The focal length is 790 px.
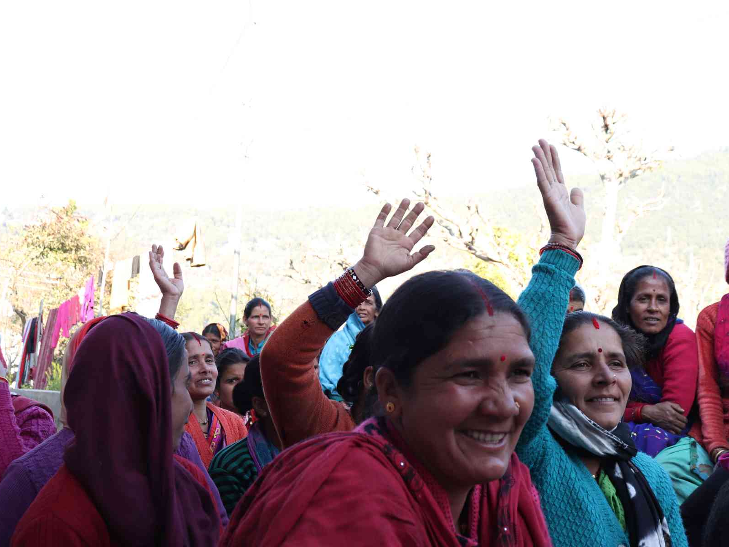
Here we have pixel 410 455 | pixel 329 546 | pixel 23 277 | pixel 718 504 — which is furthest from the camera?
pixel 23 277

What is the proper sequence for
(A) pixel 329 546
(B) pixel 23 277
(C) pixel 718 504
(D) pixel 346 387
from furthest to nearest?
(B) pixel 23 277
(D) pixel 346 387
(C) pixel 718 504
(A) pixel 329 546

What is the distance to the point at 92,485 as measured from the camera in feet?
7.16

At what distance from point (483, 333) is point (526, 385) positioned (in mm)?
171

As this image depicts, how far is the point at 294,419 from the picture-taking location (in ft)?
8.30

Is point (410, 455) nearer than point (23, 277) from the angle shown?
Yes

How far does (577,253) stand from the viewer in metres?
2.31

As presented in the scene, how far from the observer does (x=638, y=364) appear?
330 centimetres

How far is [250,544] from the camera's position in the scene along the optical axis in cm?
155

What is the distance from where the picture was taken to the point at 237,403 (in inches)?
164

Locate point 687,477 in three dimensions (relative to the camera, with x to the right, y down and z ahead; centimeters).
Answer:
(156, 98, 376)

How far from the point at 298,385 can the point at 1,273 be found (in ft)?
155

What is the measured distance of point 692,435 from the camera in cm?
416

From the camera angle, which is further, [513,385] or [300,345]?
[300,345]

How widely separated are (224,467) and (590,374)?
1652 mm

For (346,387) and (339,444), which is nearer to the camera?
(339,444)

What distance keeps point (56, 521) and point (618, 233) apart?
39.4 feet

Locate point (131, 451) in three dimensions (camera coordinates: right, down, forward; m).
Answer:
(-0.66, 0.51, 2.26)

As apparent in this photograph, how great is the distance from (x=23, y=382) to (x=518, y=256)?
12.6 m

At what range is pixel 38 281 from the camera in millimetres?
36875

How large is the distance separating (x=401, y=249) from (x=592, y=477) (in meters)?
0.93

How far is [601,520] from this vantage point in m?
2.30

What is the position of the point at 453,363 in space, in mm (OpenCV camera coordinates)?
(190, 193, 1677)
